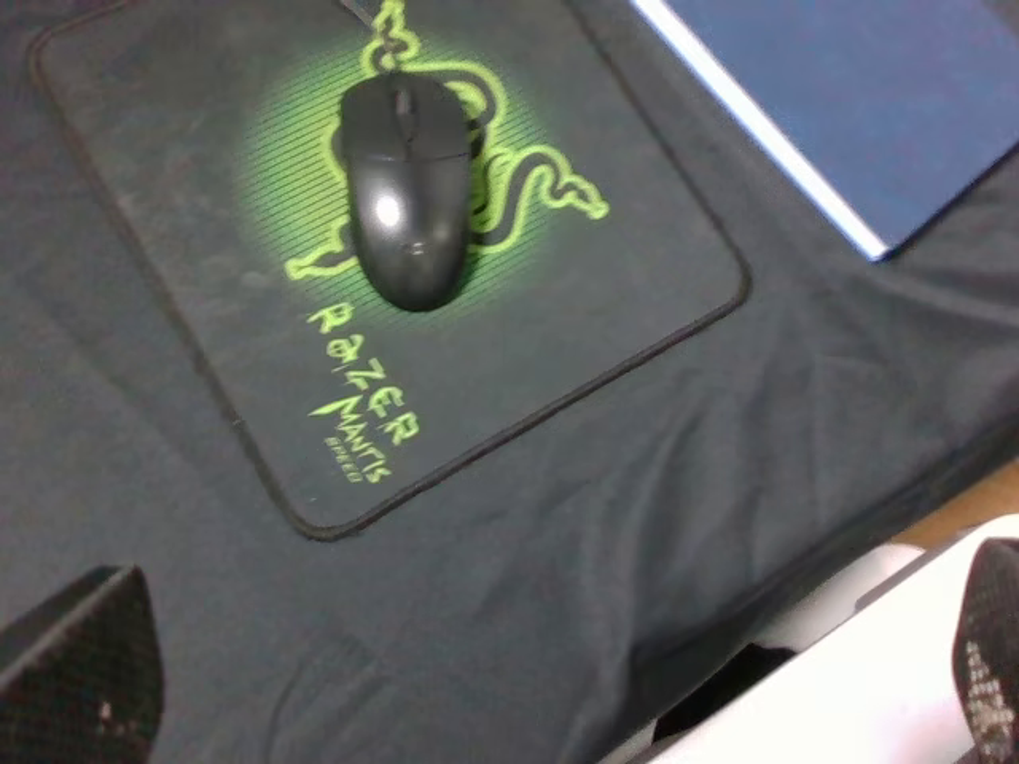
- If the mouse at x=402, y=136 were shoved straight away from the blue hardcover notebook at x=882, y=102, which way would it slide in the camera's view, right or left?
- Left
- Trading the positions of the mouse at x=402, y=136 and the blue hardcover notebook at x=882, y=102, which of them, the blue hardcover notebook at x=882, y=102 or the mouse at x=402, y=136, moves to the left?
- The blue hardcover notebook
